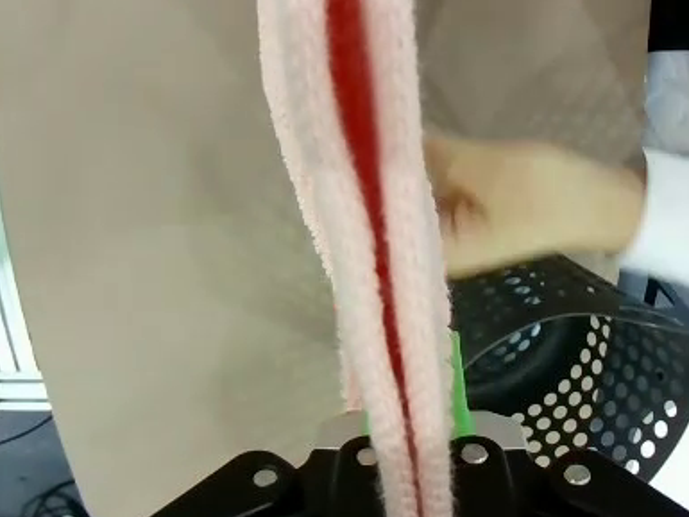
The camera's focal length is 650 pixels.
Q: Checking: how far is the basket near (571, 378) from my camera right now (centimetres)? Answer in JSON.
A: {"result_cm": 62.9}
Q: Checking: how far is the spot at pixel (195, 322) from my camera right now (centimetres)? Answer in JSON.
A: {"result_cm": 59.6}
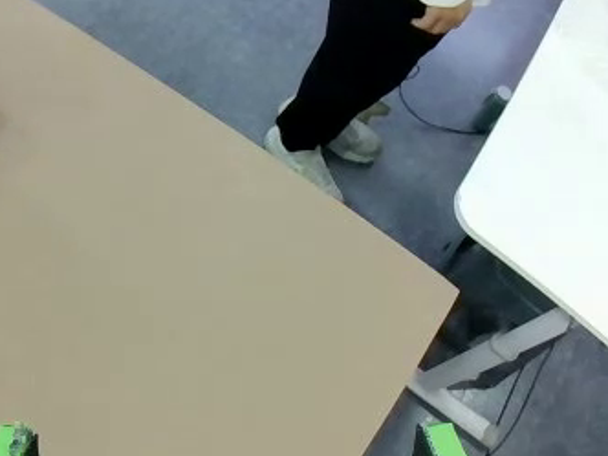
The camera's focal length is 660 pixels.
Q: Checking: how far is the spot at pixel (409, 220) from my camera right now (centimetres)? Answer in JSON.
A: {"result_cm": 190.7}
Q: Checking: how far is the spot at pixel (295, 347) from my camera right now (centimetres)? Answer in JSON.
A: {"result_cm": 75.9}
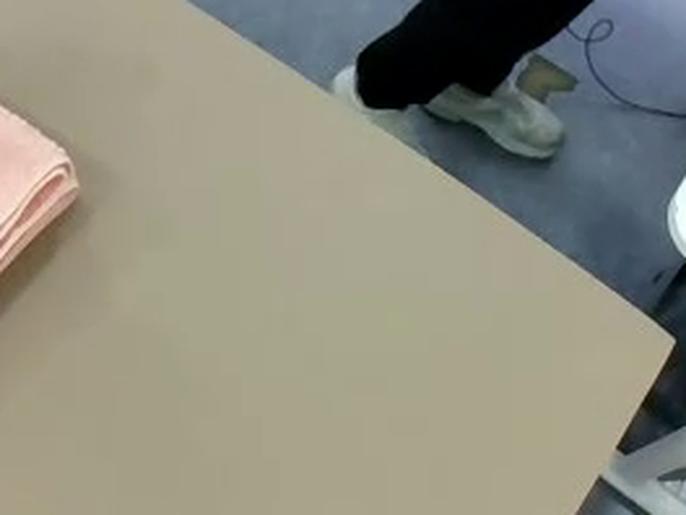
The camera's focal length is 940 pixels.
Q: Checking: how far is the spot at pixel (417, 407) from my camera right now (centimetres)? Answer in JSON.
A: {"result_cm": 75.7}
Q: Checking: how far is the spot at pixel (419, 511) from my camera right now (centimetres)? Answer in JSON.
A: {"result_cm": 72.4}
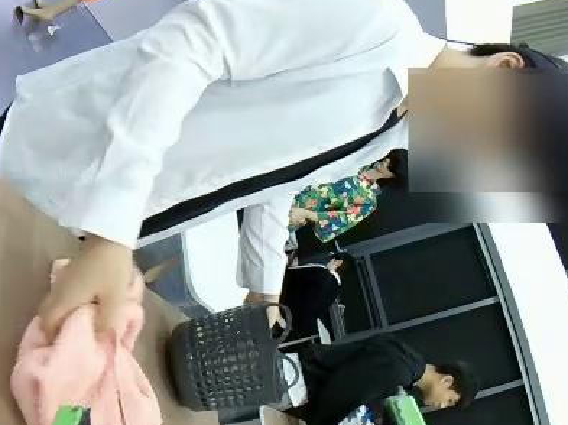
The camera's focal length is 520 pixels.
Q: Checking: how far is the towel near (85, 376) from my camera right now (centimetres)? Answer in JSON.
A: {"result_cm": 56.2}
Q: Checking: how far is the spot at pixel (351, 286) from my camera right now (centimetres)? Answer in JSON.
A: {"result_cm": 518.2}
